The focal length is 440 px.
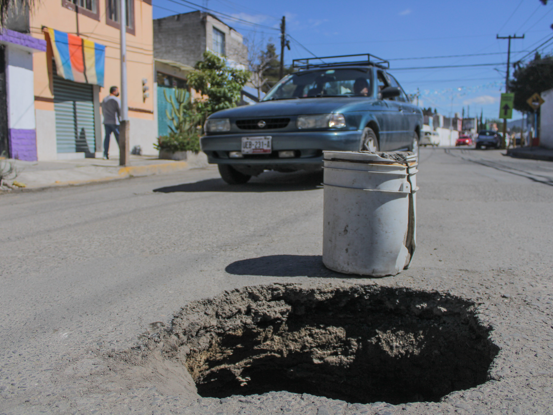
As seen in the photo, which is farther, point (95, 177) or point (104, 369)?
point (95, 177)

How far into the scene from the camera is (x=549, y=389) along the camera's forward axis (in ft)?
4.95

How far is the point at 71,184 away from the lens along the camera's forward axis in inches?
286

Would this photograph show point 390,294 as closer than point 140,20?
Yes

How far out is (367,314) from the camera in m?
2.37

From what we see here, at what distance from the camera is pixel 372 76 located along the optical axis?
638cm

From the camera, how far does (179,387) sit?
1641 mm

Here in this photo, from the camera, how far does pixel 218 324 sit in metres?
2.22

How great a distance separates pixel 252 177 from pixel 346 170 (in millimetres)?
5075

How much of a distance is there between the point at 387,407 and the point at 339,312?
37.3 inches

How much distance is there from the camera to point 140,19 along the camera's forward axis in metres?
15.1

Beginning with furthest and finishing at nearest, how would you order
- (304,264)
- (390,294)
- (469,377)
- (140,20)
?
(140,20), (304,264), (390,294), (469,377)

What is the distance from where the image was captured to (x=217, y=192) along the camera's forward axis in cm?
586

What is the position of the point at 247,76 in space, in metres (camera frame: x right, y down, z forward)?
(-1.00, -4.44, 14.96)

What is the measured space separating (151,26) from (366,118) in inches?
497

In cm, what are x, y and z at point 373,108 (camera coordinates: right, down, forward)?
(127, -129, 581)

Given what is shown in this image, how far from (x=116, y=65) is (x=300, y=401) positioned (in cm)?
1401

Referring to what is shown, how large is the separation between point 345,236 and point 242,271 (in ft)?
2.20

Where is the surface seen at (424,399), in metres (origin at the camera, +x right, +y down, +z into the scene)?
(0.69, 0.90, 2.09)

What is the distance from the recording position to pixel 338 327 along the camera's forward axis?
2379 mm

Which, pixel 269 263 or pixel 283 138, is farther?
pixel 283 138

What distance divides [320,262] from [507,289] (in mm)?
1041

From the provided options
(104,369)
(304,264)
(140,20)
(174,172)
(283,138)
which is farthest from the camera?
(140,20)
